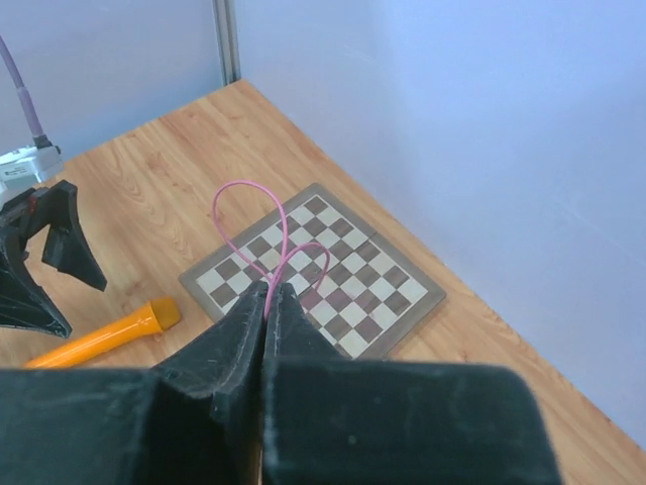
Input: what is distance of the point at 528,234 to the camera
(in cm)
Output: approx. 55.4 cm
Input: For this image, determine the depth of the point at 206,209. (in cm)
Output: approx. 74.0 cm
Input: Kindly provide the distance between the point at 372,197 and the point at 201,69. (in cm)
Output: approx. 46.0 cm
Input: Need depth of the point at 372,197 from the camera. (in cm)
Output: approx. 77.7 cm
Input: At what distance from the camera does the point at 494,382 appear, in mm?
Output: approx. 34 mm
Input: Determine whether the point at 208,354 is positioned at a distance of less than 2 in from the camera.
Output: no
